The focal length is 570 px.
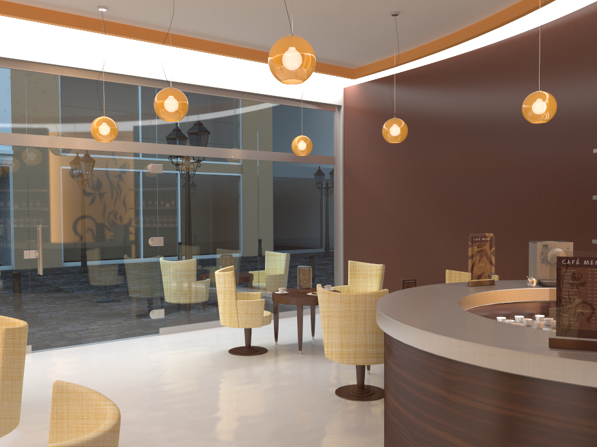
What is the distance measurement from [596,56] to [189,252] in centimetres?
553

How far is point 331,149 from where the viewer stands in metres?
9.69

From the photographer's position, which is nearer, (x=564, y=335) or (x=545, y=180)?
(x=564, y=335)

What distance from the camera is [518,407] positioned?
7.98ft

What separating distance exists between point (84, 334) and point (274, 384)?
9.92 feet

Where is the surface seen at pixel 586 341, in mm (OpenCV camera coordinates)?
(1207, 493, 2395)

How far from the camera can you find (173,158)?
7982mm

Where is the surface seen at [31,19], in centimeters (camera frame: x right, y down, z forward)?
(-297, -228, 639)

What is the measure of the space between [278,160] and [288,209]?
0.80 meters

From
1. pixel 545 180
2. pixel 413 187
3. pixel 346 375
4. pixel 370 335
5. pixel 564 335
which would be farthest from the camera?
pixel 413 187

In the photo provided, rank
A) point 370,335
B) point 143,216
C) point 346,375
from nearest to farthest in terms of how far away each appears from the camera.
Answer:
point 370,335 → point 346,375 → point 143,216

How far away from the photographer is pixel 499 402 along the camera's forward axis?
2.49m

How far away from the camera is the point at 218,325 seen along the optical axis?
8417 millimetres

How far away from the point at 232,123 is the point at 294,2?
257 centimetres

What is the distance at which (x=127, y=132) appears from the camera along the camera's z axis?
24.9 feet

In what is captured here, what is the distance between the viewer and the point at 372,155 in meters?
9.18

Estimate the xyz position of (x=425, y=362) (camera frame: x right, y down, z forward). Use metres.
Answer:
(0.64, 0.70, 2.87)

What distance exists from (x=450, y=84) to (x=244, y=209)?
3.46 m

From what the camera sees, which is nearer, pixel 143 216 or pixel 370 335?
pixel 370 335

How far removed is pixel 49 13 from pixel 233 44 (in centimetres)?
237

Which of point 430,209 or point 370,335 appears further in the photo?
point 430,209

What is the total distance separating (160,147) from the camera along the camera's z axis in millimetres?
7856

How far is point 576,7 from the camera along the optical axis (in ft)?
20.3
